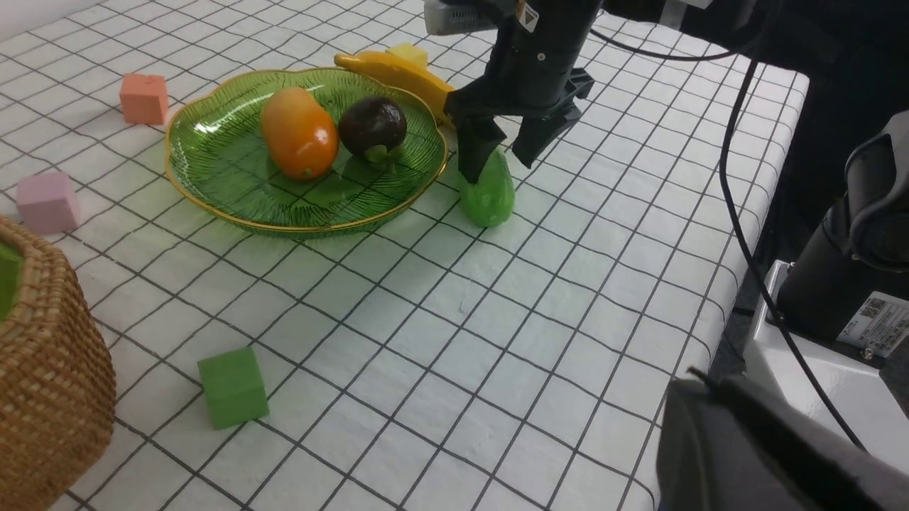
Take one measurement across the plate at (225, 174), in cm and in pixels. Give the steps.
Physical span ≈ 25.2 cm
Opposite edges: (165, 159), (447, 146)
Apparent span = √((447 - 165)² + (159 - 146)²) = 282 px
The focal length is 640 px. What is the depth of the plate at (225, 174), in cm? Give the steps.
Distance = focal length · physical span / apparent span = 640 · 25.2 / 282 = 57.2 cm
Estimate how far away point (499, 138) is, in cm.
53.7
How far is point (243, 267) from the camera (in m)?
0.53
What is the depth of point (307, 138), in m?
0.58
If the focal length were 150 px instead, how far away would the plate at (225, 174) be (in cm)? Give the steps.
Distance = focal length · physical span / apparent span = 150 · 25.2 / 282 = 13.4 cm
